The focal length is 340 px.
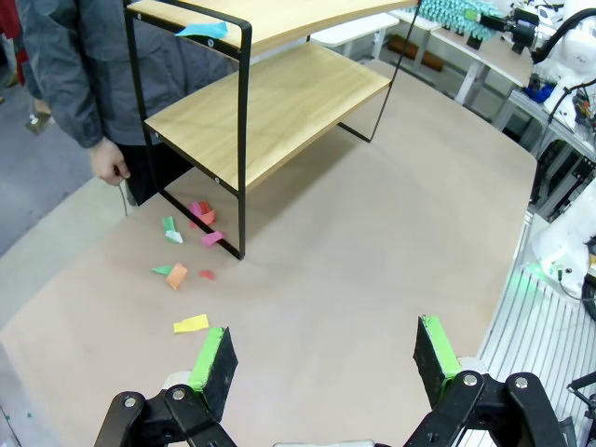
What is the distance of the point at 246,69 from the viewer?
0.848 ft

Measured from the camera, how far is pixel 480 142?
810mm

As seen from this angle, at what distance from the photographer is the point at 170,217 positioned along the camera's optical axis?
53.6 centimetres

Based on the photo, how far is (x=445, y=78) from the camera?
123.23 inches

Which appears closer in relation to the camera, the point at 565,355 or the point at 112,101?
the point at 112,101

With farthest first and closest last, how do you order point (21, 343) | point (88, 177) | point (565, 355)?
point (88, 177)
point (565, 355)
point (21, 343)

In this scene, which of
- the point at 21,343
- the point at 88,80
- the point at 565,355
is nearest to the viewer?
the point at 21,343

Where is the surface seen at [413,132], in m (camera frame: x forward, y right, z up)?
(0.772, 0.272, 0.236)

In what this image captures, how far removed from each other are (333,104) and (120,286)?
0.437 meters

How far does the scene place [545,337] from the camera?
2.152 ft

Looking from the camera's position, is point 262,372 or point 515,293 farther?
point 515,293

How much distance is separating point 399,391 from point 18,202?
2.104 m

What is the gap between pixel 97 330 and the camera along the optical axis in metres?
0.416

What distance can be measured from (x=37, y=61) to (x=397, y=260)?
741 millimetres

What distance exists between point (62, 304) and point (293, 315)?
364 mm

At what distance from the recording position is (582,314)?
2.315ft

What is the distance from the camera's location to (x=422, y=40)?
9.592 feet

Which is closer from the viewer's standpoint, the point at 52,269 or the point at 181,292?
the point at 181,292

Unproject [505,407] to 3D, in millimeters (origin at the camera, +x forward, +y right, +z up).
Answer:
(81, 64, -55)

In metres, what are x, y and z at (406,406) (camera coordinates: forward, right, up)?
(0.420, 0.150, -0.252)

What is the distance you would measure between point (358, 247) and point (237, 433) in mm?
347

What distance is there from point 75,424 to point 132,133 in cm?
57.8

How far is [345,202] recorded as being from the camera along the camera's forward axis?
61.3 centimetres
